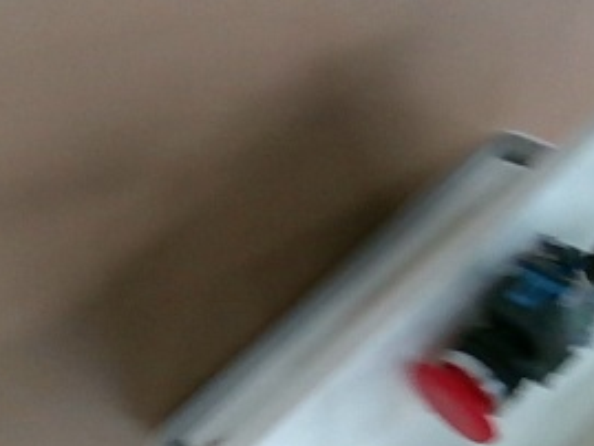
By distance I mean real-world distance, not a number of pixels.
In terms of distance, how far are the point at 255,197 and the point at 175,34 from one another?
0.338ft

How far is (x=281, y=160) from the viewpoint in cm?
44.5

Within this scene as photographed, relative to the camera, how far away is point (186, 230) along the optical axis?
1.413ft

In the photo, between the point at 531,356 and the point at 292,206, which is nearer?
the point at 531,356

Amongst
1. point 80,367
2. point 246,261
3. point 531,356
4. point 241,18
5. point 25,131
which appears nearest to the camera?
point 531,356

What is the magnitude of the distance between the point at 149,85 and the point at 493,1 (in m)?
0.21

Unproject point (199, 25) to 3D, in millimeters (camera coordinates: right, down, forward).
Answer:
(-44, -89, 384)

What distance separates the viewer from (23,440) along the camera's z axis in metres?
0.43

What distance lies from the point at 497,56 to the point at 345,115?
0.346ft

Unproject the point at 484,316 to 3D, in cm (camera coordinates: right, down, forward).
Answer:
(6.9, 3.5, 32.8)

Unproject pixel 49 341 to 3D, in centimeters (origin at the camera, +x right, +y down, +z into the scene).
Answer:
(-12.3, 5.9, 41.2)

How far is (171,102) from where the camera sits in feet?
1.29

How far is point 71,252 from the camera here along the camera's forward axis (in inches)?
15.65

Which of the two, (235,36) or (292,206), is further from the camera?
(292,206)

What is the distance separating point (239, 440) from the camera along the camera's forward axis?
31.2 cm

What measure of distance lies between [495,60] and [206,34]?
190 millimetres

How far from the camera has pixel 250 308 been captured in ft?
1.58

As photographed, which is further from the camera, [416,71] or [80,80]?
[416,71]

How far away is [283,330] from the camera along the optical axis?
493 mm

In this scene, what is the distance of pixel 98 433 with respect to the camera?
1.500 feet

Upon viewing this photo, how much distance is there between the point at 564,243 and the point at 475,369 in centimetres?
5.9

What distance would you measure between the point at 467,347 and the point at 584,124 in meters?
0.30

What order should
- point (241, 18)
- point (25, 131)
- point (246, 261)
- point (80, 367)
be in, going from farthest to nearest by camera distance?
point (246, 261) → point (80, 367) → point (241, 18) → point (25, 131)
